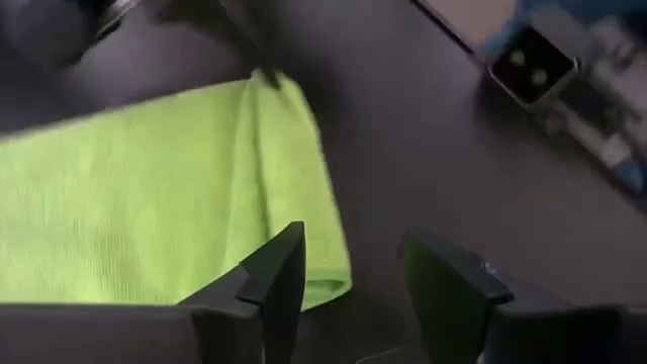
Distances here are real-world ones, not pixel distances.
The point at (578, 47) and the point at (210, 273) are 25.2 centimeters apart.
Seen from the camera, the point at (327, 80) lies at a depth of 24.4 centimeters.
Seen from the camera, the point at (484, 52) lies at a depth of 25.5 centimeters.
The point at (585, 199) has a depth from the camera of 20.8 centimeters.
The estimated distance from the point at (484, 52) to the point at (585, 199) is 13.0 centimeters.
